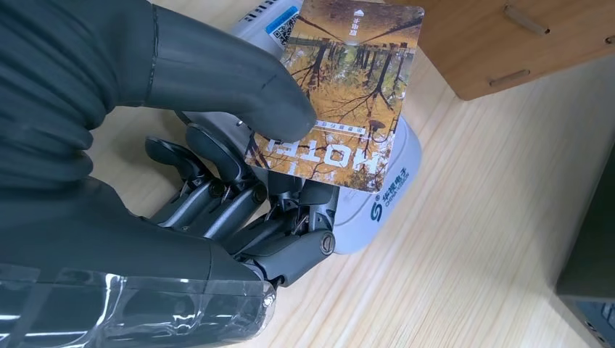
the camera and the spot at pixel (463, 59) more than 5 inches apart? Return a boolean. true
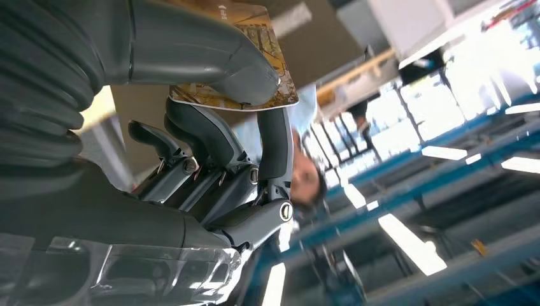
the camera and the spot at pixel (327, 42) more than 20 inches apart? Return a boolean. false
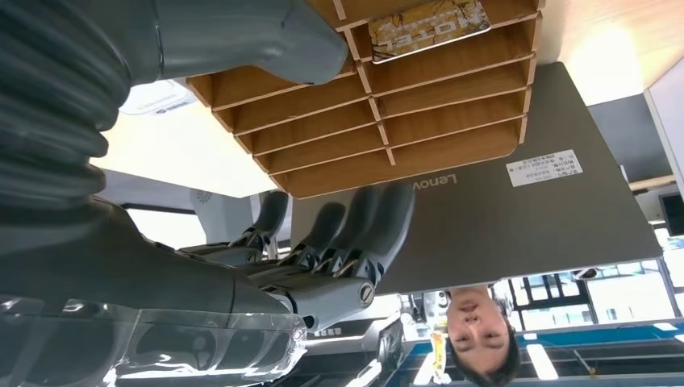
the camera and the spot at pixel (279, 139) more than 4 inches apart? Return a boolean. true
